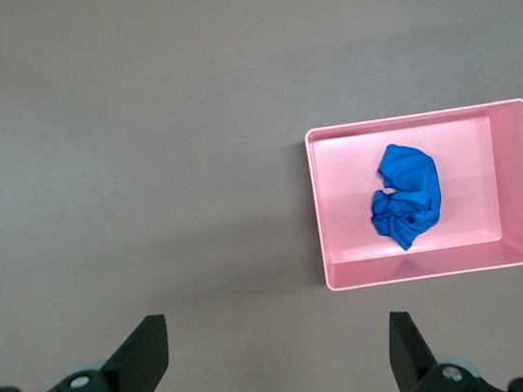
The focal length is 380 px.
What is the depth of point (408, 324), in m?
0.136
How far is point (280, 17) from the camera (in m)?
0.626
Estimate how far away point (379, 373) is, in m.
0.674
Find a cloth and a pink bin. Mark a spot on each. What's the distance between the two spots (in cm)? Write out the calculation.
Cloth: pixel (405, 213), depth ≈ 61.0 cm
Pink bin: pixel (479, 144), depth ≈ 63.5 cm
Gap across the image ≈ 17.5 cm
Depth gap = 63.5 − 61.0 = 2.5 cm
Distance = √(gap across the image² + depth gap²) = √(17.5² + 2.5²) = 17.7 cm
